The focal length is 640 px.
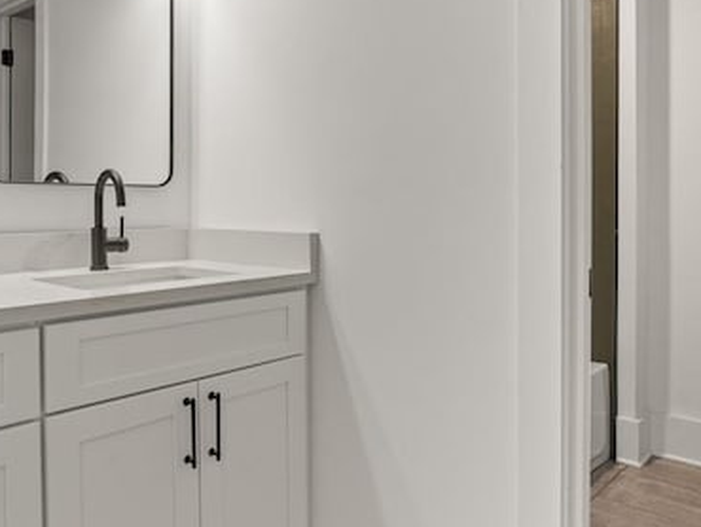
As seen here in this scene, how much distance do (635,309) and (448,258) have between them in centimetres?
153

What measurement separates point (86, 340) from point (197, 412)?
318 mm

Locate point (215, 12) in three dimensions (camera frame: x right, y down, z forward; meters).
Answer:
(-0.42, -0.78, 1.92)

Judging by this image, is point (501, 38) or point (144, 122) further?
point (144, 122)

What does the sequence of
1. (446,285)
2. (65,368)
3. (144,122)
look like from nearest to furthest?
(65,368) < (446,285) < (144,122)

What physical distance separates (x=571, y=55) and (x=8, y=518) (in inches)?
52.1

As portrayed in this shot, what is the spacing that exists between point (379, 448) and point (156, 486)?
531 mm

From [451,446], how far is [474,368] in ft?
0.62

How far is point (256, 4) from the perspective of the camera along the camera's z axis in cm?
179

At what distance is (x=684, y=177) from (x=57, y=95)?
2360mm

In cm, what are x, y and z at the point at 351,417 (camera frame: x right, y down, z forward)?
(0, 39, 162)

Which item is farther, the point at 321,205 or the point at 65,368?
the point at 321,205

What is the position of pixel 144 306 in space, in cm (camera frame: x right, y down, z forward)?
(-43, 9, 130)

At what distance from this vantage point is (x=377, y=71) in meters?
1.51

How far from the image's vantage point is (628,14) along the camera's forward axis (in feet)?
8.34

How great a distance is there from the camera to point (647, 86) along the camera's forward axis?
8.63ft

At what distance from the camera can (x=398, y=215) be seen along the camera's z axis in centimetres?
149

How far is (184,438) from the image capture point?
139 centimetres

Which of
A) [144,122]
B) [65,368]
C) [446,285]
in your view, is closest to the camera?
[65,368]

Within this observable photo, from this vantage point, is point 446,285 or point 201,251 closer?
point 446,285

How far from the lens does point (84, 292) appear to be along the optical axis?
4.02ft

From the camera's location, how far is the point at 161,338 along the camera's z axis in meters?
1.34

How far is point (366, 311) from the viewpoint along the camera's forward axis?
1573 mm
